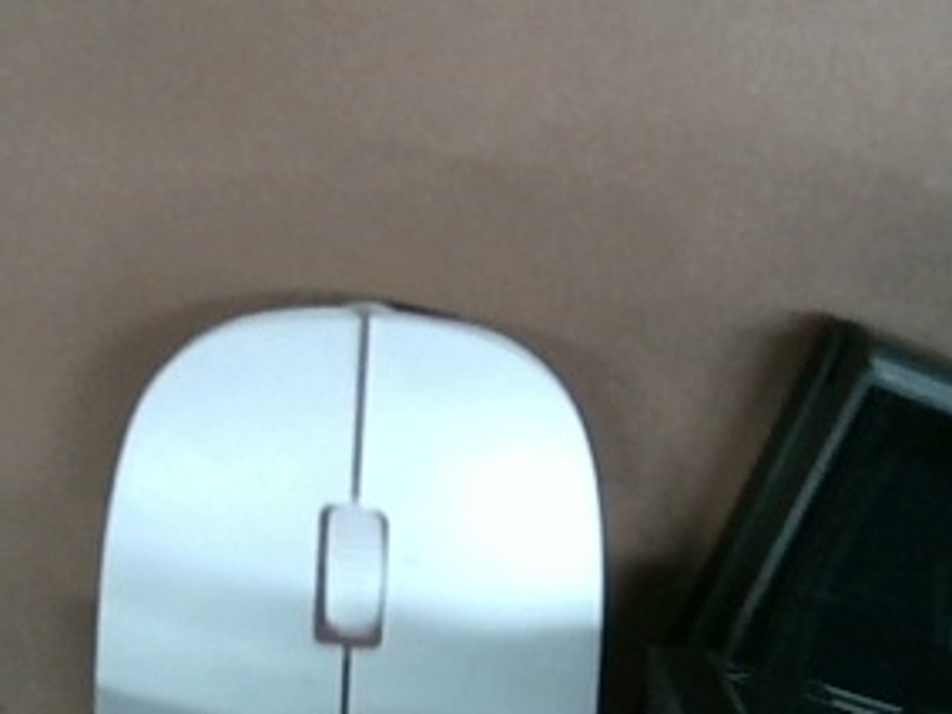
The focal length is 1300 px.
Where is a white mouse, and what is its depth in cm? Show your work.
Location: (350, 564)
Endpoints: (98, 668), (595, 668)
Size in pixels = 595 - 98 = 497 px
True size ≈ 5.4 cm
Distance = focal length × true size / size in pixels = 1300 × 5.4 / 497 = 14.1 cm
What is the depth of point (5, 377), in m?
0.15
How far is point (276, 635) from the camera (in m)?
0.14
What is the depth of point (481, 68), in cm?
14.7
